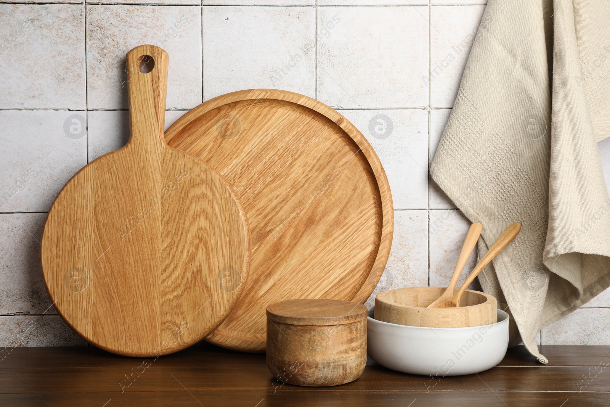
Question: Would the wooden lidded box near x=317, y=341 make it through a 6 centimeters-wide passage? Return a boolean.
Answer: False

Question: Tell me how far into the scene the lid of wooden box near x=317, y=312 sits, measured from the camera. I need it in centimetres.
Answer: About 69.2 centimeters.

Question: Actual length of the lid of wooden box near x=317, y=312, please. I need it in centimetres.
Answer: About 10.5 centimeters.

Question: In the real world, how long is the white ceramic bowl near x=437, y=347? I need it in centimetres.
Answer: About 15.5 centimeters.

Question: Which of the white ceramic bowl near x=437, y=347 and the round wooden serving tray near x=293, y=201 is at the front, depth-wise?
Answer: The white ceramic bowl.

